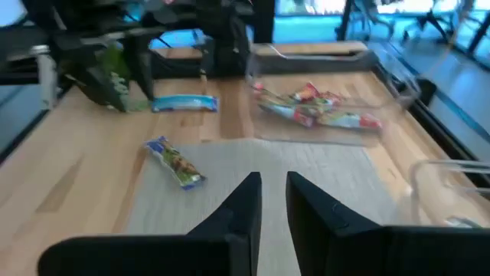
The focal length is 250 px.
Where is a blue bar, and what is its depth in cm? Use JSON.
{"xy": [184, 103], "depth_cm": 49.9}
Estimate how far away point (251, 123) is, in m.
0.470
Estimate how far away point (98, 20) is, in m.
0.259
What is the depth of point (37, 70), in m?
0.591
